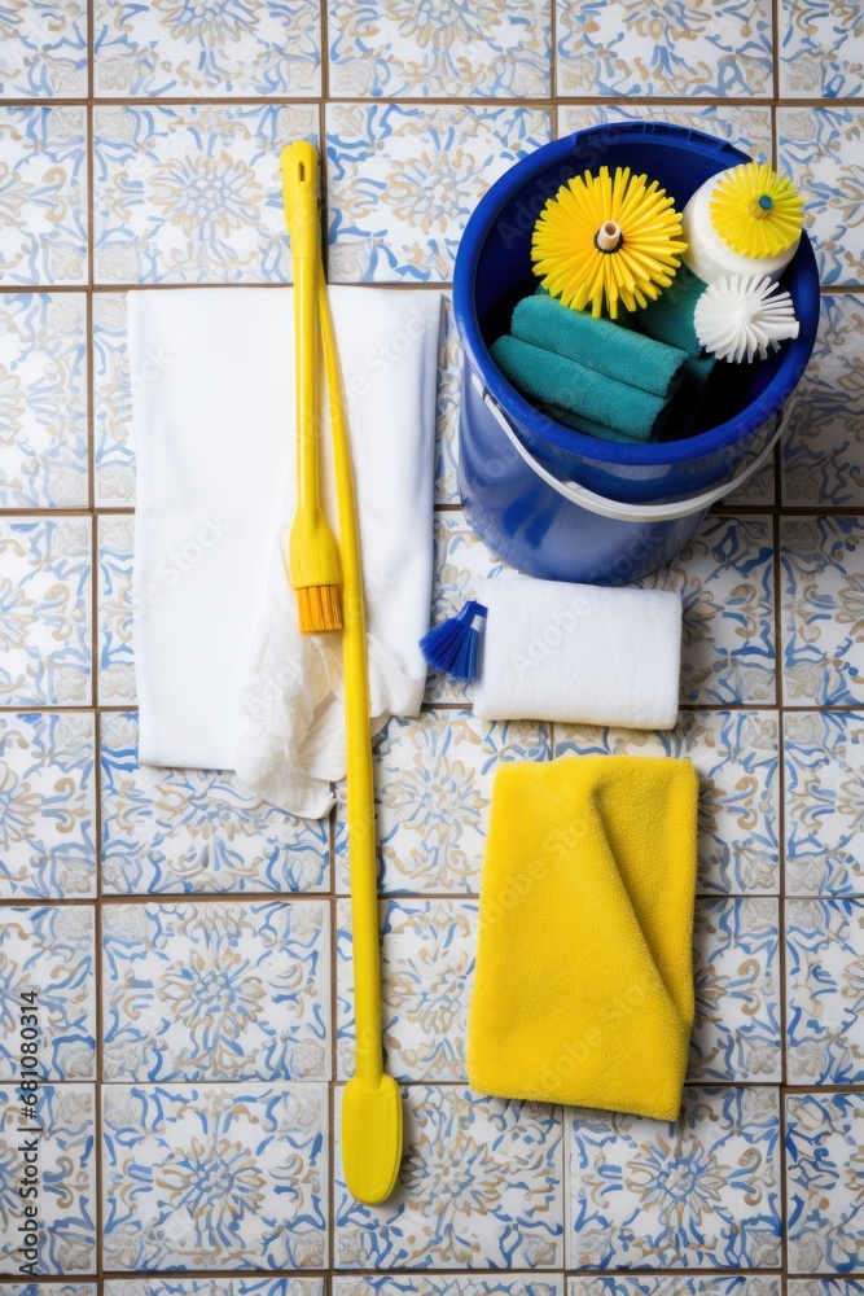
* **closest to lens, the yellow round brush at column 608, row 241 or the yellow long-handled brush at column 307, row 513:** the yellow round brush
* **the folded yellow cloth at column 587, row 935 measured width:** 0.2 m
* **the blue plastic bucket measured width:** 0.3 m
